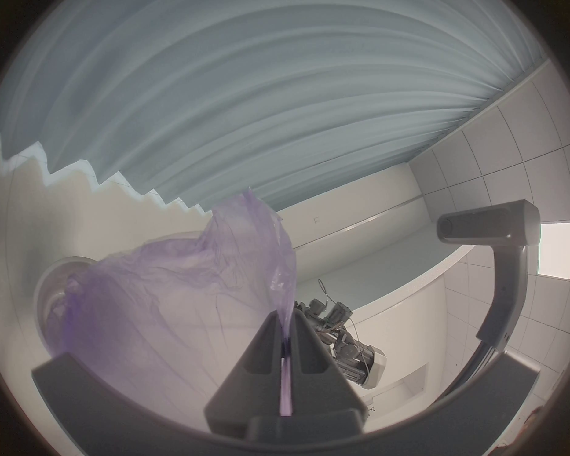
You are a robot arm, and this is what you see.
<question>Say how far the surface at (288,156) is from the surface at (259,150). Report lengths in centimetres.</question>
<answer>around 22.8 centimetres</answer>
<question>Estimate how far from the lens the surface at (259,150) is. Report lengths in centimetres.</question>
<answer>around 68.2 centimetres</answer>
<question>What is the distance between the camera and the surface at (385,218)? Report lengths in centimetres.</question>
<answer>around 207.1 centimetres</answer>
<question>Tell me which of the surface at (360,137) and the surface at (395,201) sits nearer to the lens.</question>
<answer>the surface at (360,137)</answer>
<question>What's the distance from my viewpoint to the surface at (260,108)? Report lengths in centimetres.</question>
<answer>around 46.6 centimetres</answer>
